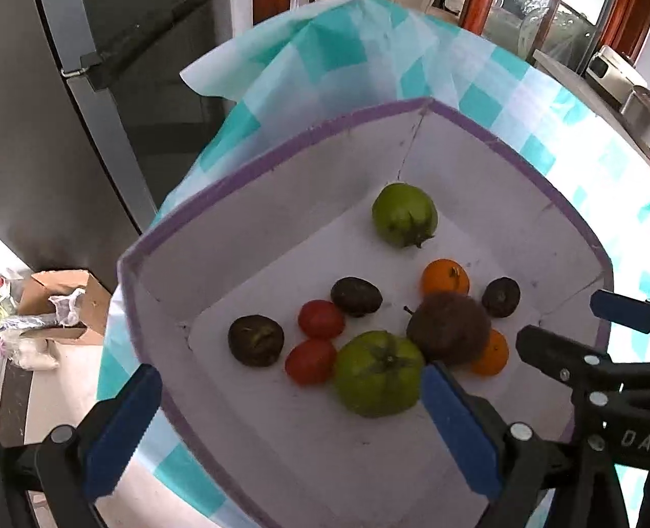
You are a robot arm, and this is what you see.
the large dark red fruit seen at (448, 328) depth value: 21.0 centimetres.
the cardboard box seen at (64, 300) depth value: 70.3 centimetres.
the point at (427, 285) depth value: 26.8 centimetres.
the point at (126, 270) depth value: 14.0 centimetres.
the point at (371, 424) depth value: 22.2 centimetres.
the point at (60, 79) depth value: 25.6 centimetres.
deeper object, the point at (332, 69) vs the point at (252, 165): The point at (332, 69).
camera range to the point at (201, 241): 19.0 centimetres.
